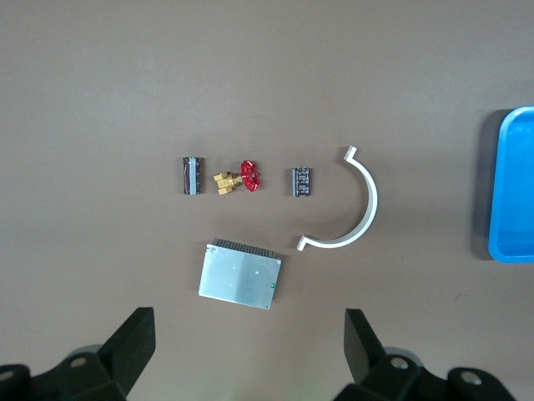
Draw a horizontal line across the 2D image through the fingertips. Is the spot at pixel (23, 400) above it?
No.
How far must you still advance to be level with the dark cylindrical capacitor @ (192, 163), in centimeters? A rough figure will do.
38 centimeters.
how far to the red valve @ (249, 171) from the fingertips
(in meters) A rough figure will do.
0.39 meters.
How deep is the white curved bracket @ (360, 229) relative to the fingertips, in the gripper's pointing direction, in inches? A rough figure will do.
15 inches.
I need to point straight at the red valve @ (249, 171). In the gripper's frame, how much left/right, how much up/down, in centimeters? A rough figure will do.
Left 2 centimeters; up 8 centimeters.
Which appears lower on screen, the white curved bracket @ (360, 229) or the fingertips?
The fingertips.
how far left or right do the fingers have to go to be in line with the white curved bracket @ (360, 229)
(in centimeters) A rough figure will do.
Right 17 centimeters.
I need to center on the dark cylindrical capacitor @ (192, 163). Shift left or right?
Left.
